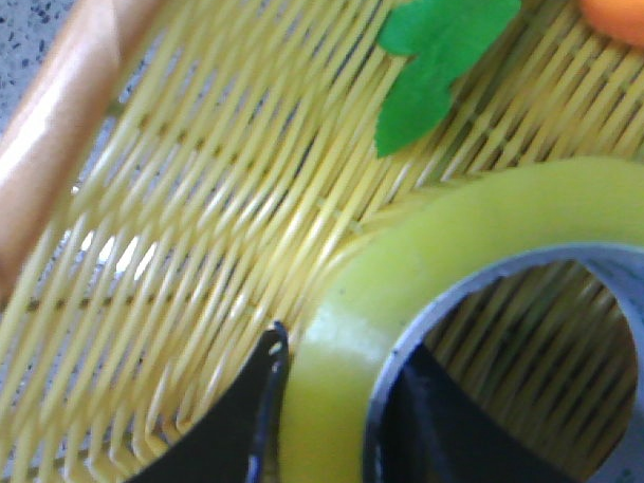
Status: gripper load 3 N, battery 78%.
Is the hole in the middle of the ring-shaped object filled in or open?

Open

Which sits in front relative to the camera, the surface at 357,134 or the point located at 622,12?

The point located at 622,12.

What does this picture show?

A close-up of a roll of yellow-green tape on a yellow woven surface, with a green leafy piece and part of an orange object near the top and dark gripper fingers at the bottom.

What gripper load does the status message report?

The reported gripper load is 3 N.

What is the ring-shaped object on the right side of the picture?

A roll of yellow-green tape

